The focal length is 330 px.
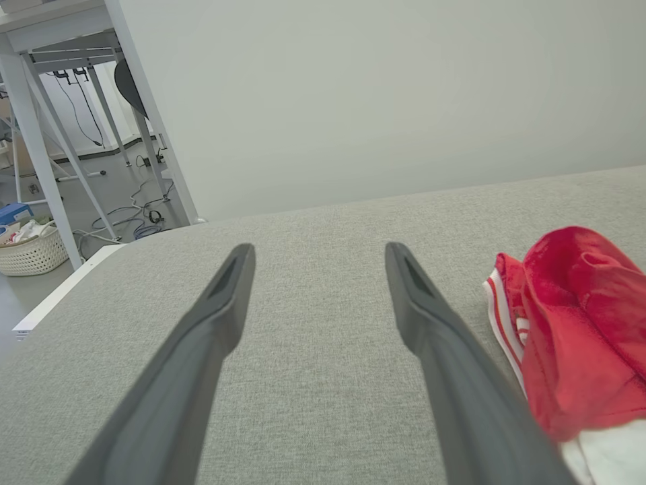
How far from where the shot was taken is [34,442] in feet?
0.758

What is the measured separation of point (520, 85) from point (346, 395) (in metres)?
0.641

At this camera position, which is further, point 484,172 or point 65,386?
point 484,172

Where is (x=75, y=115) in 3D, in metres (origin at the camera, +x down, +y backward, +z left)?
(-0.974, -2.359, 1.893)

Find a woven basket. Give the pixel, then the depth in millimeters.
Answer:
(25, 253), 1207 millimeters

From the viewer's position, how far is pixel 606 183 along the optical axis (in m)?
0.433

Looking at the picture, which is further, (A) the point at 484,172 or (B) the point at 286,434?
(A) the point at 484,172

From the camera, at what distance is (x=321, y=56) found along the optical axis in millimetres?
597

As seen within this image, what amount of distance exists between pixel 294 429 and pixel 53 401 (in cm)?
21.1

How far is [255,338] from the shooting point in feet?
0.933

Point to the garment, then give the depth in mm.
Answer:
(603, 350), 187 mm

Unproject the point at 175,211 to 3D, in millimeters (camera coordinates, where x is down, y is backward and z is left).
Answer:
(-152, -1586, 727)

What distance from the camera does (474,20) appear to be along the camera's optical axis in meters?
0.549

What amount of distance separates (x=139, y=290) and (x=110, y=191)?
2.066m

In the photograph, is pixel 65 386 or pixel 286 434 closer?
pixel 286 434

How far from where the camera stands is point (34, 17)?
690mm

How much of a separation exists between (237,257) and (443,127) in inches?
25.92

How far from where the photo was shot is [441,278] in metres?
0.310

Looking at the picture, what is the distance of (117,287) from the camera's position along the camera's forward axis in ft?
1.300
